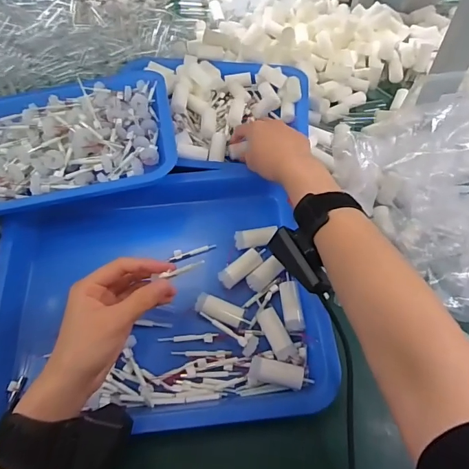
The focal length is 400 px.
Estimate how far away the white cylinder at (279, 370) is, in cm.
38.0
